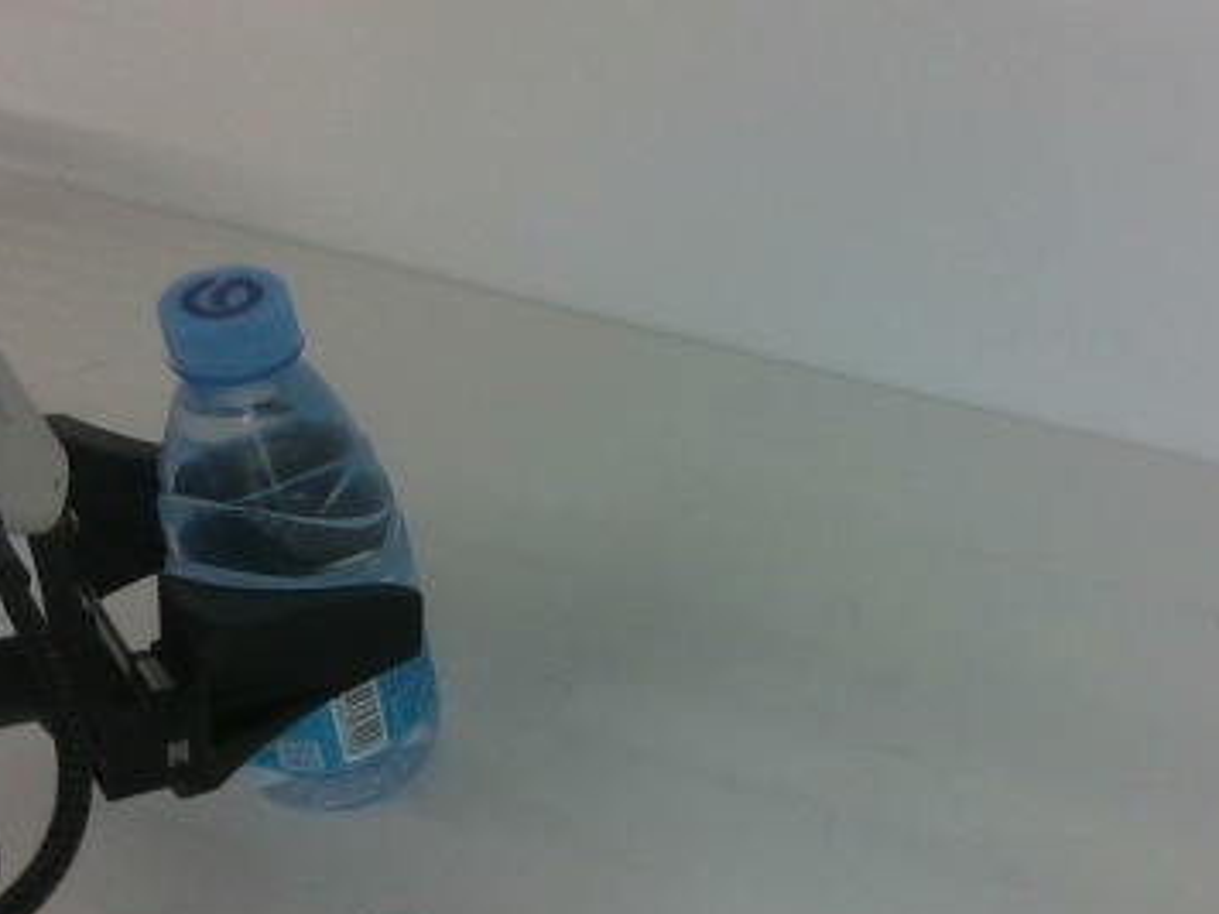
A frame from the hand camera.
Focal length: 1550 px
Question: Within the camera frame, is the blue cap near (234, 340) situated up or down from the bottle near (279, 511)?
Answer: Up

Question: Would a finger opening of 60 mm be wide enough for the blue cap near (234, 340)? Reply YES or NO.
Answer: YES

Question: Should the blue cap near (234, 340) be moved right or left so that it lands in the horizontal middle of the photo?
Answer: Right

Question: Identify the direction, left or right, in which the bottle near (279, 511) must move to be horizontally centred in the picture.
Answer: Right

